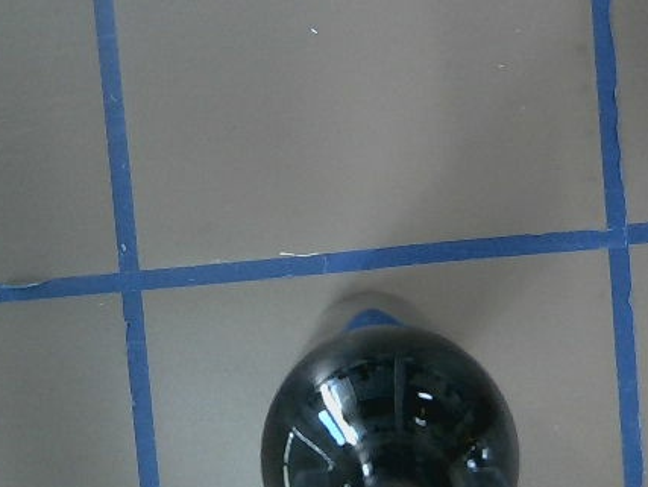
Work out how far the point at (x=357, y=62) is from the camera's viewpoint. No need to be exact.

About 14 in

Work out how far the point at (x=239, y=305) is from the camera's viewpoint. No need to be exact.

About 14 in

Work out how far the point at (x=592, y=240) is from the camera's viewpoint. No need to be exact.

About 13 in

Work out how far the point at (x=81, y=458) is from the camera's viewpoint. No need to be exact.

About 14 in

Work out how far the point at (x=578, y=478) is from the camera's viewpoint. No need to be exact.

About 13 in

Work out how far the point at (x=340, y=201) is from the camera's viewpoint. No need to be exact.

About 14 in

